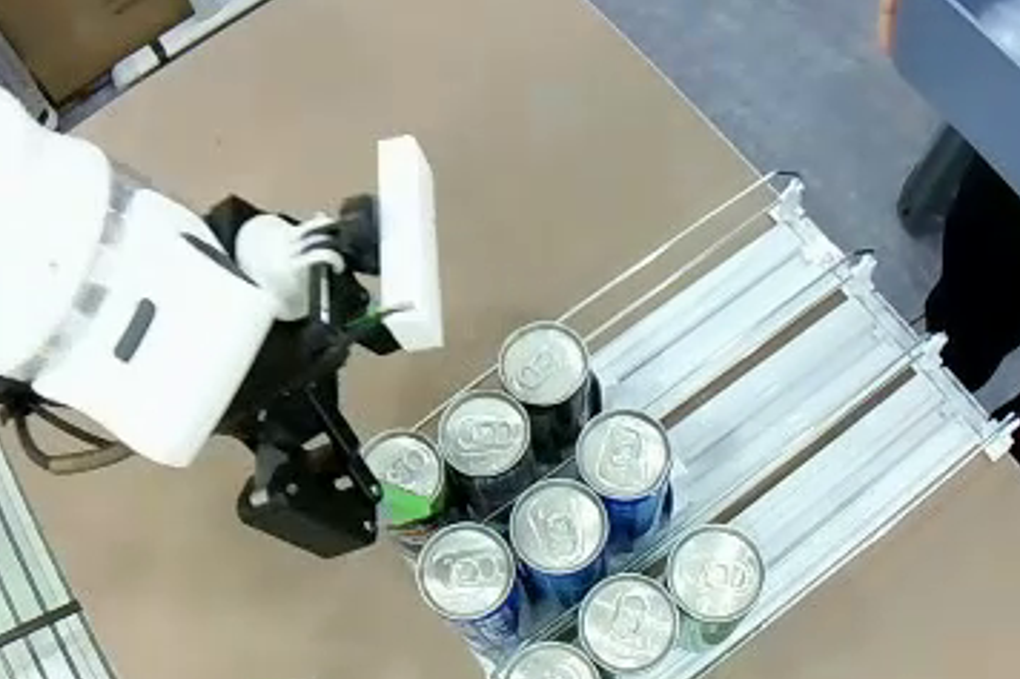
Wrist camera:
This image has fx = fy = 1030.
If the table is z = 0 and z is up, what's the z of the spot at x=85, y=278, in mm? 403 millimetres
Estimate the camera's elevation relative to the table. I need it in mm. 662 millimetres
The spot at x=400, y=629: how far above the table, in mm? 0 millimetres
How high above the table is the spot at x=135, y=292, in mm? 395 millimetres
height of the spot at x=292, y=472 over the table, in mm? 275 millimetres
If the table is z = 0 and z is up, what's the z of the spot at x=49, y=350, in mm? 390 millimetres
